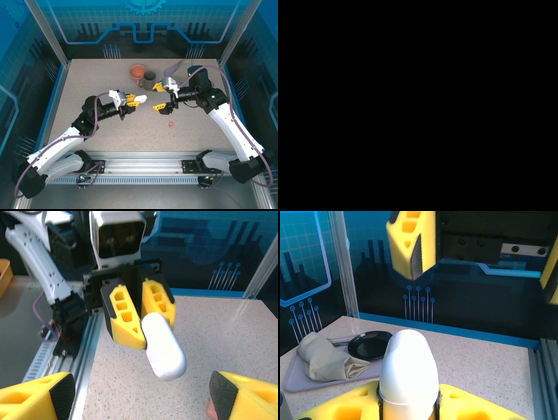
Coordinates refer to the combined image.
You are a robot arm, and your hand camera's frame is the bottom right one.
Find the depth of the grey tray at column 293, row 379.
1. 109.6cm 2. 77.2cm 3. 54.3cm
3
What's the distance to the surface at column 304, row 213 from the camera position?
1. 137.7cm 2. 32.2cm 3. 66.6cm 4. 15.6cm
3
Compared with the case at column 407, row 373, is the folded napkin at column 325, row 362 farther from the camera?
1. Yes 2. No
1
